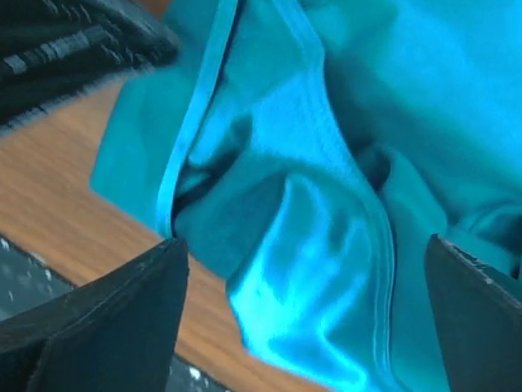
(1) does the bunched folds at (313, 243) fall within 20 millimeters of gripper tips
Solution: no
